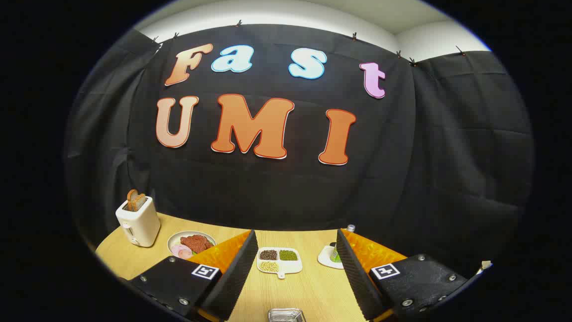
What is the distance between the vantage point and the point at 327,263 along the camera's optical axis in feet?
1.471

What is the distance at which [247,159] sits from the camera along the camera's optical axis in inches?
28.67

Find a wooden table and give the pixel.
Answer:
[319, 293]

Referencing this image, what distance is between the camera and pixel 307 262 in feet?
1.541

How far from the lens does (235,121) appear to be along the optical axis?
27.43 inches

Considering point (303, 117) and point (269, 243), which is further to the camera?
point (303, 117)

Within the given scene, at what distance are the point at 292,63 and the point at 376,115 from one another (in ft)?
1.725

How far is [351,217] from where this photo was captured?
802 millimetres

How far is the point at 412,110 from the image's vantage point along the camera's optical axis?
28.63 inches

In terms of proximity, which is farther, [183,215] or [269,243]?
[183,215]

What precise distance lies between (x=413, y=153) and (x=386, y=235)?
647 millimetres

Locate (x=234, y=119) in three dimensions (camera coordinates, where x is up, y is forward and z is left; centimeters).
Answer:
(21.7, 69.5, 23.5)

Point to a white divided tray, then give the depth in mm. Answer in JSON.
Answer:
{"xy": [279, 260], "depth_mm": 458}

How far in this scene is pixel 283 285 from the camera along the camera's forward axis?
339 millimetres

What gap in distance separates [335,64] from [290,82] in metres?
0.276

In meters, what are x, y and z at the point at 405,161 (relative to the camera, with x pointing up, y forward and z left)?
(0.002, 0.769, -0.697)

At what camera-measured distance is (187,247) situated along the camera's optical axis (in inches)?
17.17

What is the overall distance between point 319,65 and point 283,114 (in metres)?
0.356

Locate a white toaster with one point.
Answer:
(138, 221)

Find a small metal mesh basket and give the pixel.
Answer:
[287, 321]

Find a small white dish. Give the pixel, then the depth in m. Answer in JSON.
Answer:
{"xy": [327, 257], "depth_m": 0.484}
